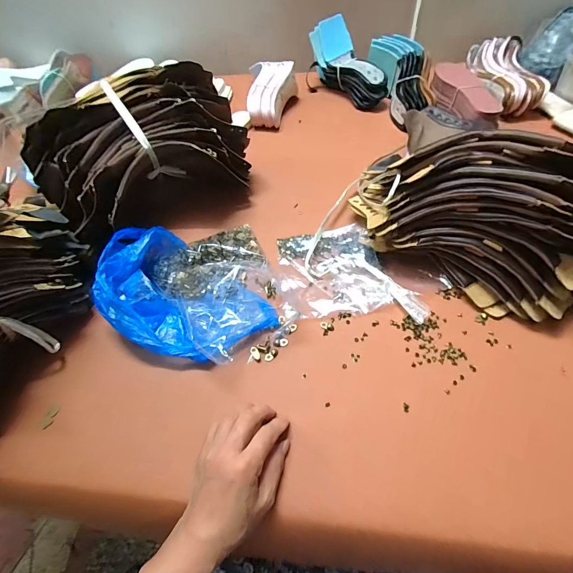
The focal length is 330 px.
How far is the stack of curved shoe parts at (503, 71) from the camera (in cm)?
68.9
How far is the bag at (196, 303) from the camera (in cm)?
43.8
